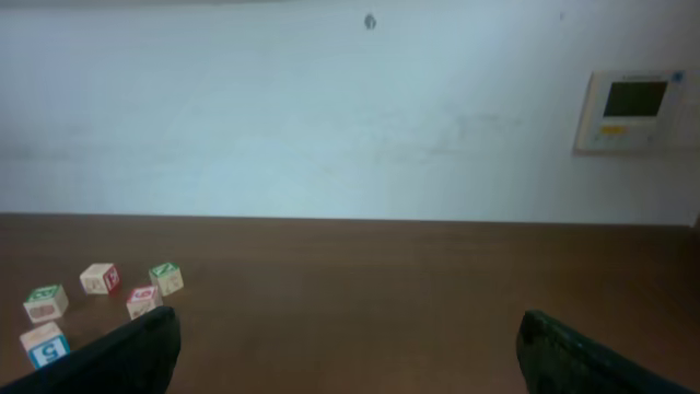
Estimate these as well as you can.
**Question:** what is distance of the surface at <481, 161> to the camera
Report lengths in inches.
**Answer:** Roughly 24.1 in from the viewpoint.

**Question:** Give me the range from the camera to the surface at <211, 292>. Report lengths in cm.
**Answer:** 48.2 cm or so.

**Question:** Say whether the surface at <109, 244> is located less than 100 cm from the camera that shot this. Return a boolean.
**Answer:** true

